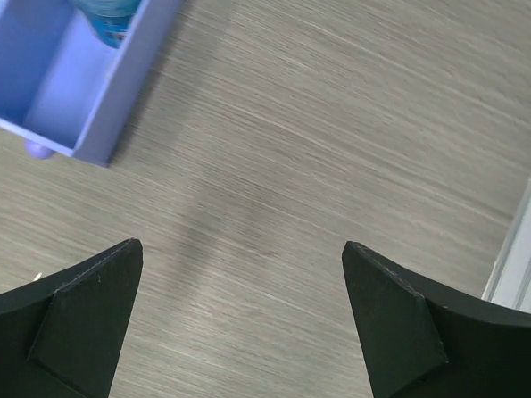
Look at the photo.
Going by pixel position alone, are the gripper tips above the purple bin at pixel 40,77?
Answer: no
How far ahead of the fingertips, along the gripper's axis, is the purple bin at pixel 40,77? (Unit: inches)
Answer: about 6.5 inches
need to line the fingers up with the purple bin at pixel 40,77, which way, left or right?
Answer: left
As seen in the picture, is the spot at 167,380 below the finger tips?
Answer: yes
